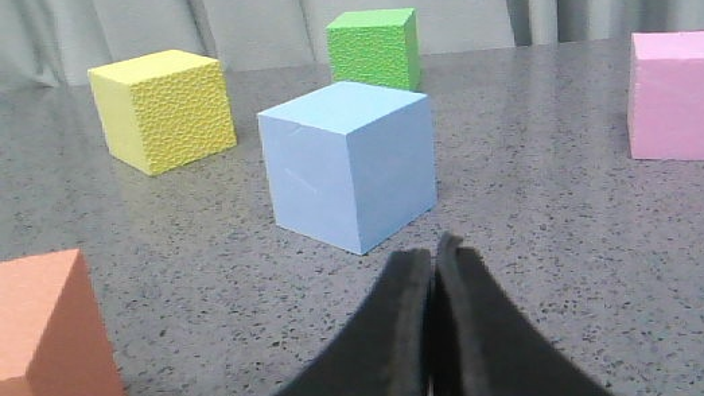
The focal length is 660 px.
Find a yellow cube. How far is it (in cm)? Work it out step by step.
Pixel: (163, 107)
Opposite edges: (102, 127), (226, 96)
Apparent size = sqrt((226 - 102)^2 + (127 - 96)^2) = 128 px
Actual size: about 8.3 cm
Depth = focal length * actual size / apparent size = 660 * 8.3 / 128 = 42.8 cm
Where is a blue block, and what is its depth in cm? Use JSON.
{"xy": [347, 147], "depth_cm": 28.3}
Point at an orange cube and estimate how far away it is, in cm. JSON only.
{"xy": [61, 384], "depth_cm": 17.2}
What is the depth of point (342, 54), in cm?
50.0
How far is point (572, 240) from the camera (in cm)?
30.2
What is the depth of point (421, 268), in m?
0.111
